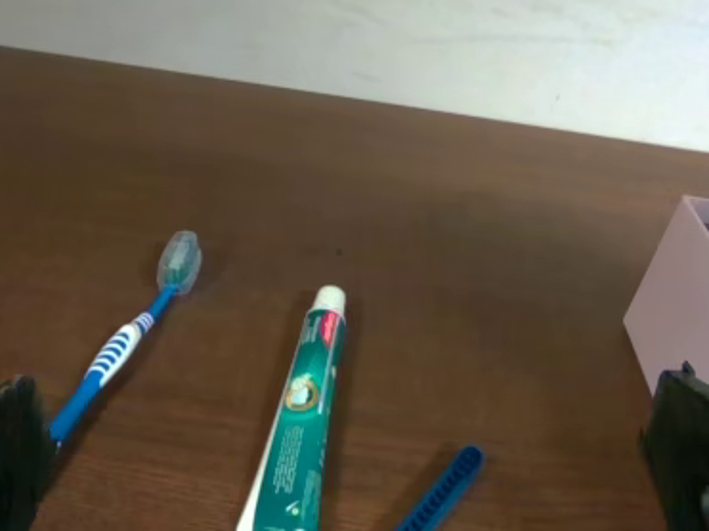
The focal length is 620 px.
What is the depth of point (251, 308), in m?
0.353
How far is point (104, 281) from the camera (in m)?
0.355
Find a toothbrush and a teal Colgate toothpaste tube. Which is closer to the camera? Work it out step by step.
Toothbrush: pixel (184, 256), depth ≈ 35.2 cm
Teal Colgate toothpaste tube: pixel (285, 493), depth ≈ 24.5 cm
Comparison: 24.5 < 35.2
Closer to the camera: teal Colgate toothpaste tube
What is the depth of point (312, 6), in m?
0.586
